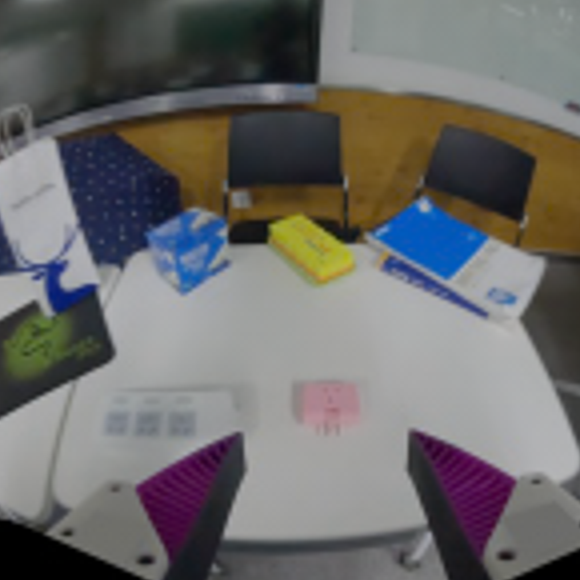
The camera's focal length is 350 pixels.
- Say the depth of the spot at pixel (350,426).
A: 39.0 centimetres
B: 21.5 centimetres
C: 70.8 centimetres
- A: 39.0 centimetres
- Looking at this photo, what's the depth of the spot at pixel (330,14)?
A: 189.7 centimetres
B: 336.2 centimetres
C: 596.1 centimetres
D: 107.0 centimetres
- D: 107.0 centimetres
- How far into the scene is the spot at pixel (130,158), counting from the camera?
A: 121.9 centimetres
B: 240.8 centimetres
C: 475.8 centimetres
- A: 121.9 centimetres
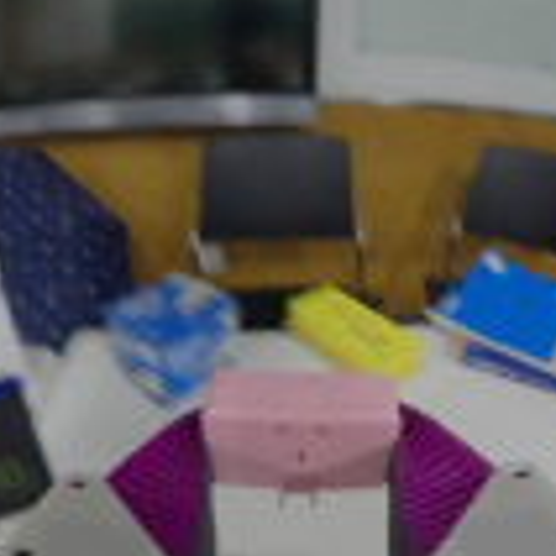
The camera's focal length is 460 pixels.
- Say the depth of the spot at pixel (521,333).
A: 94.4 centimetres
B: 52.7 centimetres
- B: 52.7 centimetres
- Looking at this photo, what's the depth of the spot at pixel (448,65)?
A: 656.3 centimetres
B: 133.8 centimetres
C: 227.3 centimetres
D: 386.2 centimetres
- B: 133.8 centimetres
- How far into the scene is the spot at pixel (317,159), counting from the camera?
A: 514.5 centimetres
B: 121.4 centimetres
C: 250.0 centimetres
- B: 121.4 centimetres
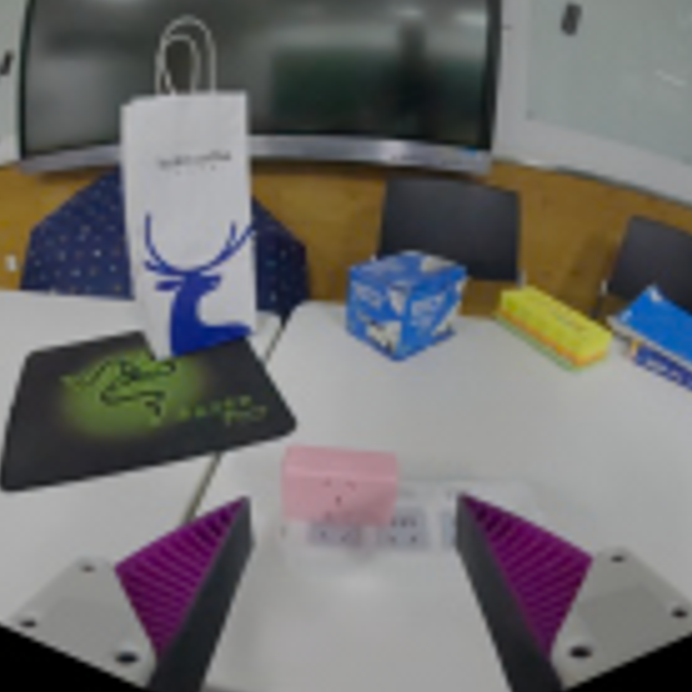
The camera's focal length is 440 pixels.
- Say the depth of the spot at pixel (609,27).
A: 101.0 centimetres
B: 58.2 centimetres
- A: 101.0 centimetres
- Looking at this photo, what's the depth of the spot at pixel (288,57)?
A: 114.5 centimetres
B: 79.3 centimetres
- A: 114.5 centimetres
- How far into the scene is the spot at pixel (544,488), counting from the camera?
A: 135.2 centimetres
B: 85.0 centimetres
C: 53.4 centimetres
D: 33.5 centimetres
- D: 33.5 centimetres
